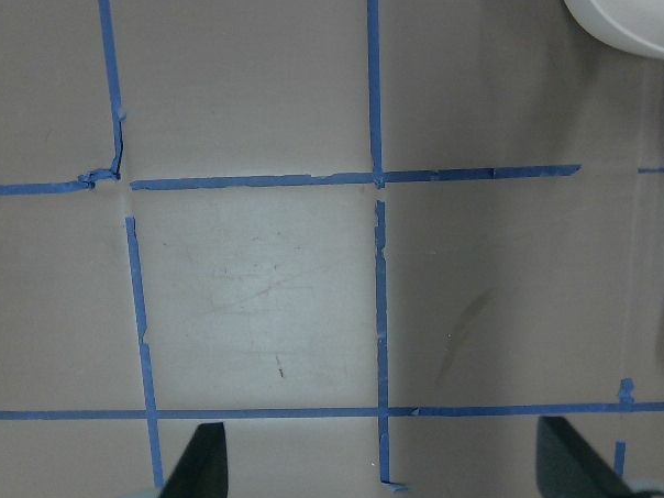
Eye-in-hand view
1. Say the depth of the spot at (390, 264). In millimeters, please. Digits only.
488
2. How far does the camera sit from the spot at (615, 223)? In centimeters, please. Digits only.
46.8
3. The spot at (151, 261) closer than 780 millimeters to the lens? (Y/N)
Y
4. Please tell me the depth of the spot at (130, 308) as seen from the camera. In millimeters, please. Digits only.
511
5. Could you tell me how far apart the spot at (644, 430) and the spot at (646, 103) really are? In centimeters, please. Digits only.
31.9
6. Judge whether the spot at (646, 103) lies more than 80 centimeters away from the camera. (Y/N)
N
